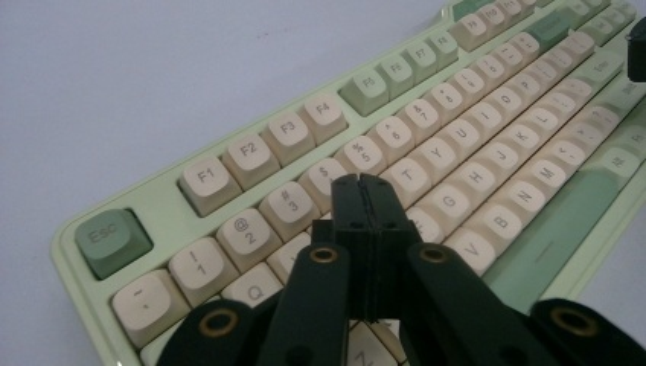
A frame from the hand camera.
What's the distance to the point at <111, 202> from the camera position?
12.3 cm.

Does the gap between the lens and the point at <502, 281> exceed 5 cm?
Yes.

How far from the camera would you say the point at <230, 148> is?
12.9 cm.

